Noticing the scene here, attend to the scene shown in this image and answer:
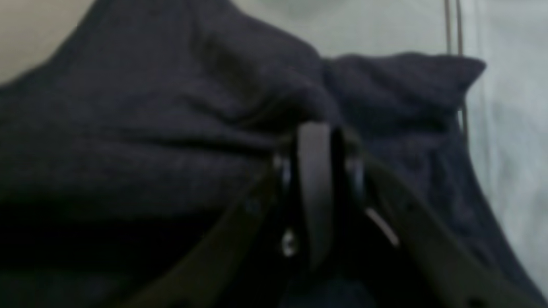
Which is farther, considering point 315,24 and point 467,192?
point 315,24

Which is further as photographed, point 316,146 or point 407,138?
point 407,138

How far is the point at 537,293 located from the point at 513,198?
45 mm

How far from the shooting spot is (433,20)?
0.21m

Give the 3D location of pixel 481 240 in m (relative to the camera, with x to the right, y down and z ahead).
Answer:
(0.090, 0.037, 0.143)

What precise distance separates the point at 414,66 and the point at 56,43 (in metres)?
0.22

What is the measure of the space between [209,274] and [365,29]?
188mm

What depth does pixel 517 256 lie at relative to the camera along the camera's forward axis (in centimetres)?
14.8

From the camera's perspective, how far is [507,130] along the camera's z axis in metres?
0.17

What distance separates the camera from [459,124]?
6.82 inches

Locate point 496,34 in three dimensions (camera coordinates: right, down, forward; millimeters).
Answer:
(127, -69, 194)

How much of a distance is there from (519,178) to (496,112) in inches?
1.47

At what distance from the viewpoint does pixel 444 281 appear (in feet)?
0.18

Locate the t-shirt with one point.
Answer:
[106,139]

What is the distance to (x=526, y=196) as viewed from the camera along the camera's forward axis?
15.8 centimetres

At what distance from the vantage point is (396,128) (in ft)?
0.54

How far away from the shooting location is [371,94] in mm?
167
